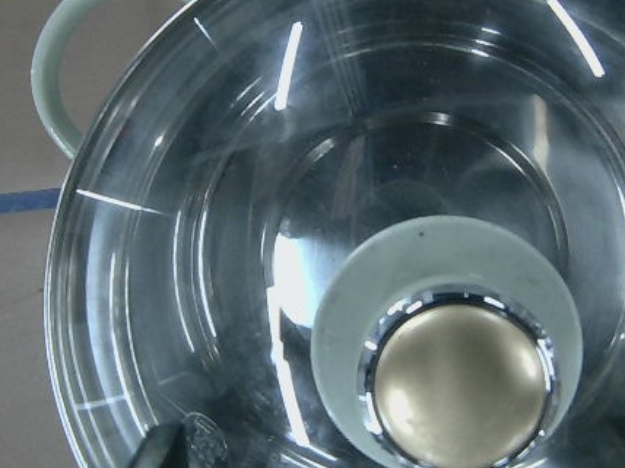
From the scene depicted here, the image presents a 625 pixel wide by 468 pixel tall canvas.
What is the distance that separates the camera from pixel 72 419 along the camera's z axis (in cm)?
22.0

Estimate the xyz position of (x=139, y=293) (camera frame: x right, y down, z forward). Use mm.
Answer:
(-60, 21, 239)

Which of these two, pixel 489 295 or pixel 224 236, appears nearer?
pixel 489 295

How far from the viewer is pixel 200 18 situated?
8.02 inches

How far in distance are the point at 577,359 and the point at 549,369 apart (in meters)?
0.029

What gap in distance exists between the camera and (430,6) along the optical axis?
0.722ft

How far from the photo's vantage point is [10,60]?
1.127 ft

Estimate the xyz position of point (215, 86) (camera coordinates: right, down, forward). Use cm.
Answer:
(-3.3, -5.0, 22.7)

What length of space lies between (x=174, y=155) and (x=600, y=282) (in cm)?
18.2

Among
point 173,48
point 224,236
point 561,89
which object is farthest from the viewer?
point 224,236

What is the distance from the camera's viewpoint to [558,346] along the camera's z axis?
0.552 ft

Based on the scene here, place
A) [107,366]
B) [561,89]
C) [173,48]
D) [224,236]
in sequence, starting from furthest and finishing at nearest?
[224,236] → [561,89] → [107,366] → [173,48]

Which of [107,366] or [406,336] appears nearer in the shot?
[406,336]

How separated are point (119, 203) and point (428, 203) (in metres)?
0.138

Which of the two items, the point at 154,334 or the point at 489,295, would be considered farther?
the point at 154,334

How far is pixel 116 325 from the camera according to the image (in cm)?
23.2

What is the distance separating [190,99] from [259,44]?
0.029m

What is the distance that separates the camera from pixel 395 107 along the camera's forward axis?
278 mm

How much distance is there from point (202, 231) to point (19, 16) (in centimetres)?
16.8

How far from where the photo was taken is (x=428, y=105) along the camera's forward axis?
278mm

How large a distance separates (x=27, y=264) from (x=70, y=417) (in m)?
0.161

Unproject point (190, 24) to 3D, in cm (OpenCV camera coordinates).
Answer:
(-3.7, -6.4, 20.4)

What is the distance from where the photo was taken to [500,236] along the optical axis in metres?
0.173
